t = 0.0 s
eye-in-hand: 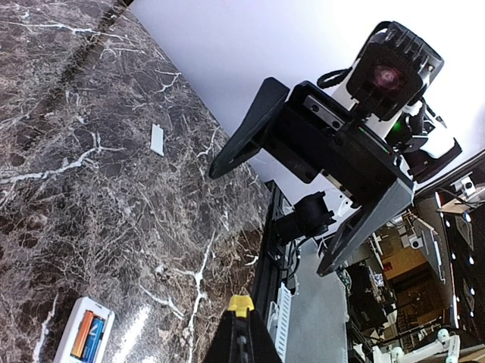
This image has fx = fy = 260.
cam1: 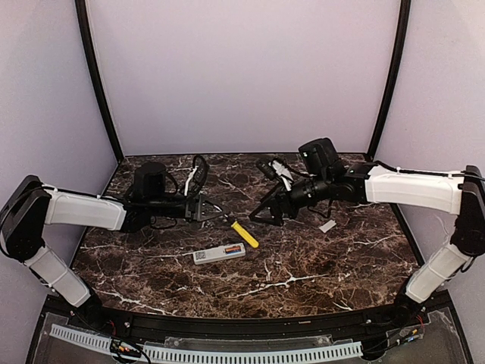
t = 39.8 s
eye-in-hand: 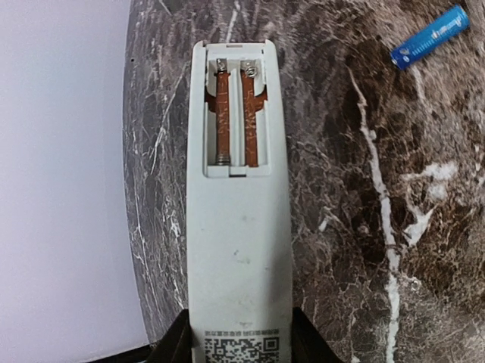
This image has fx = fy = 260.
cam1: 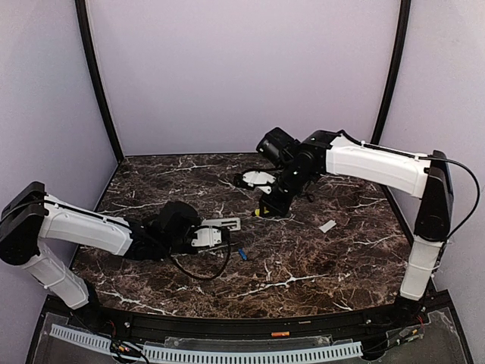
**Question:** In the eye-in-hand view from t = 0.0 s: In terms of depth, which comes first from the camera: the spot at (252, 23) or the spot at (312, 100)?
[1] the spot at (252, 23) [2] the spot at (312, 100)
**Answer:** [2] the spot at (312, 100)

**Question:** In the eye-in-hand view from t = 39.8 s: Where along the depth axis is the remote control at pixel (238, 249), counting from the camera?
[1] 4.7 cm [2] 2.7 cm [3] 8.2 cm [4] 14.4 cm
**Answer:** [3] 8.2 cm

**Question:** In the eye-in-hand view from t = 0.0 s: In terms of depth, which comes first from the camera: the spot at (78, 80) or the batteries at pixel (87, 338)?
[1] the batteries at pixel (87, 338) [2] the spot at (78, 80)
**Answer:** [1] the batteries at pixel (87, 338)

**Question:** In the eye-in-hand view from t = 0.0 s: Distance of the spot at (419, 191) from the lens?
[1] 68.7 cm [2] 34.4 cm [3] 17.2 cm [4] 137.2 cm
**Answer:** [1] 68.7 cm

